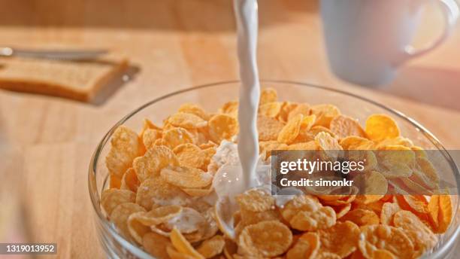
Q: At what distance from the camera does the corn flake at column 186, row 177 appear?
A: 39.0 centimeters
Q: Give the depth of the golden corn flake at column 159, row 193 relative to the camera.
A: 38.5 centimeters
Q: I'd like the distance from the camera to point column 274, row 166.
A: 40.1 centimeters
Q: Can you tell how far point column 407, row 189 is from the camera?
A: 40.5 centimeters
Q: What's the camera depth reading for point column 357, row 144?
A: 41.8 centimeters
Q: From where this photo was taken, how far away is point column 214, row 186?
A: 38.6 centimeters
